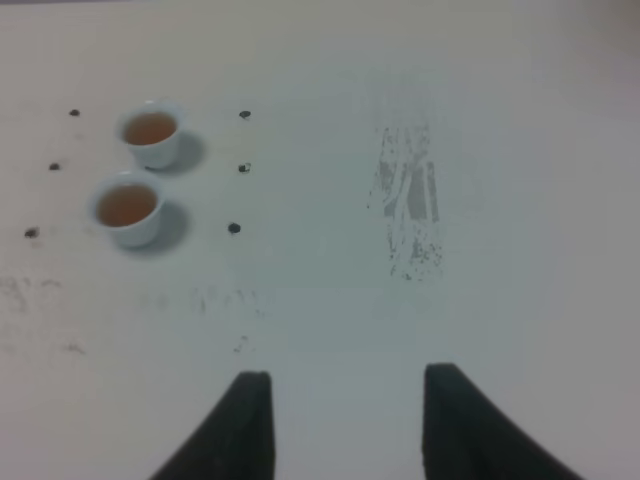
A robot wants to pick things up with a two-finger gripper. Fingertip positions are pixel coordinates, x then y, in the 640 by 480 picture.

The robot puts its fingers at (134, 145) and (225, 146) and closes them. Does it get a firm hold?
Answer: No

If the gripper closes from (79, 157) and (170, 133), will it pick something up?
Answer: No

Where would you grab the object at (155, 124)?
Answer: [[110, 160], [200, 135]]

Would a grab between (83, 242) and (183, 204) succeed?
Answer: Yes

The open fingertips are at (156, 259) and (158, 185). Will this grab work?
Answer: Yes

